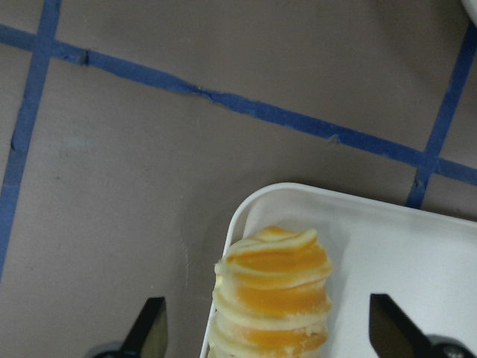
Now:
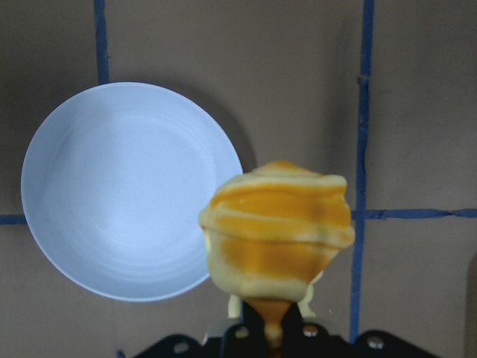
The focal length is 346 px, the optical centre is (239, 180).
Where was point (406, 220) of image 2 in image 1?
[122, 79]
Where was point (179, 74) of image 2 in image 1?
out of view
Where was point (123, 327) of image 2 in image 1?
out of view
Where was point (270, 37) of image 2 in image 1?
out of view
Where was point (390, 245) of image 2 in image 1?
[87, 116]
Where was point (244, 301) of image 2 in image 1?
on the gripper
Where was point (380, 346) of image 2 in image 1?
on the gripper
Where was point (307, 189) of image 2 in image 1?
moved
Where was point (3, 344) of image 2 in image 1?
out of view
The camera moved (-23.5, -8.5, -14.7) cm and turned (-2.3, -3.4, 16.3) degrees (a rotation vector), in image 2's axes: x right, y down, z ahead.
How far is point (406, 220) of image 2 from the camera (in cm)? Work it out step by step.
Same point in image 1: (122, 79)
Lens distortion: small
Corrected for the turn = (122, 79) rotated by (2.3, 3.4, -16.3) degrees = (118, 100)
Parallax in x = 118 - 406 = -288 px
Pixels from centre = 118 - 239 = -121 px
Depth = (focal length · move right - pixels from centre · move ahead) / parallax = (346 · (-23.5) - (-121) · (-14.7)) / (-288) = (-8131 - 1778.7) / (-288) = -9909.7 / (-288) = 34.4 cm
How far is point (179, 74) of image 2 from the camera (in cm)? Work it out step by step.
Same point in image 1: out of view, so can't triangulate
Depth ≈ 31.3 cm
